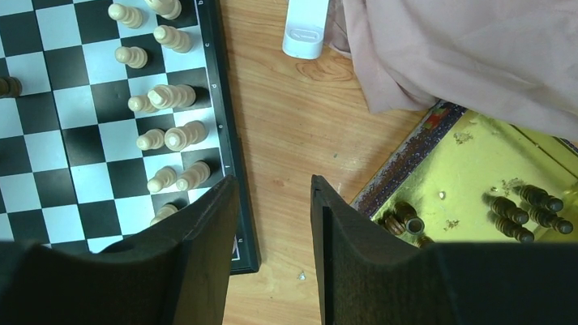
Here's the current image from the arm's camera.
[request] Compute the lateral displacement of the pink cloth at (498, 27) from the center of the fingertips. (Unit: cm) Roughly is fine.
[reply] 11 cm to the right
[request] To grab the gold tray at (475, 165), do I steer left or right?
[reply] right
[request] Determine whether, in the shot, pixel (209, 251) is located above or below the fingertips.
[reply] below
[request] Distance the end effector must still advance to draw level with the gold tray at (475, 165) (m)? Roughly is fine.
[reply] 0.08 m
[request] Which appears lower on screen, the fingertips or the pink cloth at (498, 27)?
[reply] the fingertips
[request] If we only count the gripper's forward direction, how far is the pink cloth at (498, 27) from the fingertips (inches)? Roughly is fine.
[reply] 3 in
